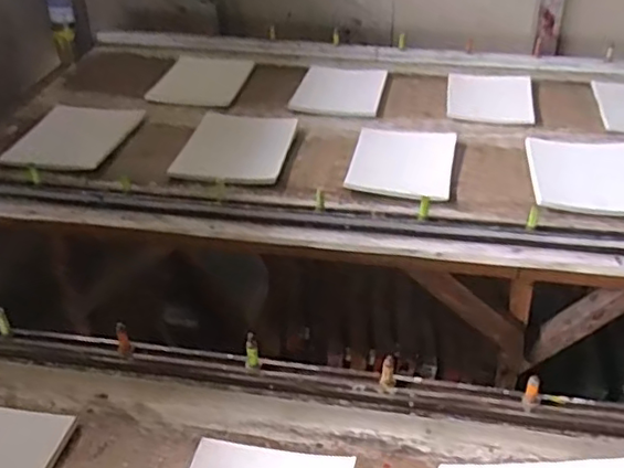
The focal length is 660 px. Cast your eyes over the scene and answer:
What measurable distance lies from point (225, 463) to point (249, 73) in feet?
3.52

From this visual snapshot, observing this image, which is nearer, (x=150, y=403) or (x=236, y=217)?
(x=150, y=403)

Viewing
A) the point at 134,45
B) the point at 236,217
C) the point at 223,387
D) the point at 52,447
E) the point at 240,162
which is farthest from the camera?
the point at 134,45

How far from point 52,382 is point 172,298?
0.99 meters

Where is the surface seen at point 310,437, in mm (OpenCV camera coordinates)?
(-1, 260, 839)

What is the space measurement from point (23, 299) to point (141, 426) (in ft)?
2.38

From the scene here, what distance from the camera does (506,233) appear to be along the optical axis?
110.4 centimetres

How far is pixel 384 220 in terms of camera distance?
3.722 ft

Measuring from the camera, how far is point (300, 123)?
1.45 metres

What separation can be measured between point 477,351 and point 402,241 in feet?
1.53

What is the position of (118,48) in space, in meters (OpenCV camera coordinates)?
(-0.516, -0.497, 1.769)

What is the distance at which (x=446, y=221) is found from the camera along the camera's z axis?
113.0 cm

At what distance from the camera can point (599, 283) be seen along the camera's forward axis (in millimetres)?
1109

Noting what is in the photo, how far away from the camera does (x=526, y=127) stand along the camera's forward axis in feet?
4.59

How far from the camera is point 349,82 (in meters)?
1.58

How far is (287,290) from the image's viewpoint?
156.0 cm

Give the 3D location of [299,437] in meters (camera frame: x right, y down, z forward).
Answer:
(-0.015, 0.260, 0.841)

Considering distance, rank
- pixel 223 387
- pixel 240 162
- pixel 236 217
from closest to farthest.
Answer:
1. pixel 223 387
2. pixel 236 217
3. pixel 240 162

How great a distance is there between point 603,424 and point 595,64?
1.07 meters

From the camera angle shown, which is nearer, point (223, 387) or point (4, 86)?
point (223, 387)

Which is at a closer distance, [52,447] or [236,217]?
[52,447]

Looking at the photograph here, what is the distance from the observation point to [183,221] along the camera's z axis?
118.3 centimetres

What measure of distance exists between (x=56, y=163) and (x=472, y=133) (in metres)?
0.83
